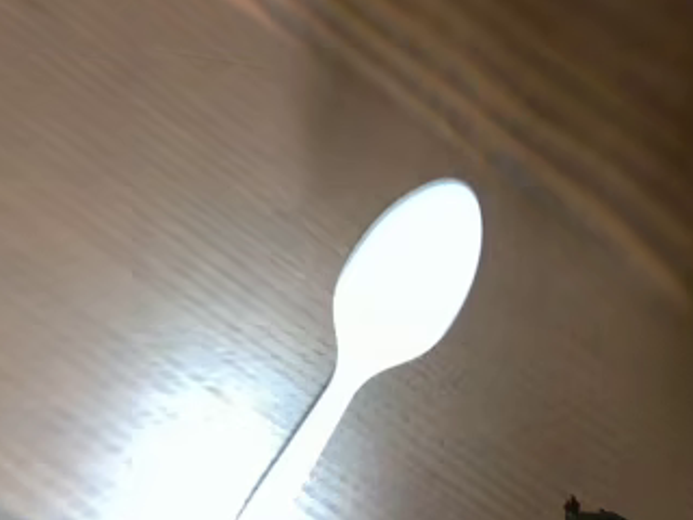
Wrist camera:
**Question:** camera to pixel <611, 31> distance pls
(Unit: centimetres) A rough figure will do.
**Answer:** 21

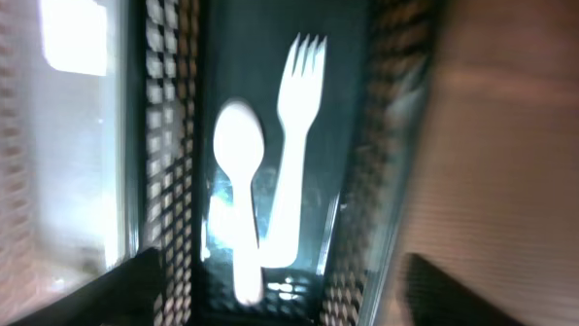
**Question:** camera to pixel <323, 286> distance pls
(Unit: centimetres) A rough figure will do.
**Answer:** 25

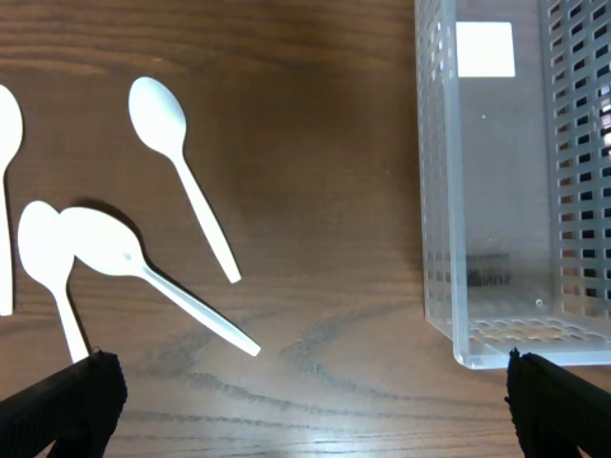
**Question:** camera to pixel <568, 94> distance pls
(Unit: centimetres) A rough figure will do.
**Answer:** 30

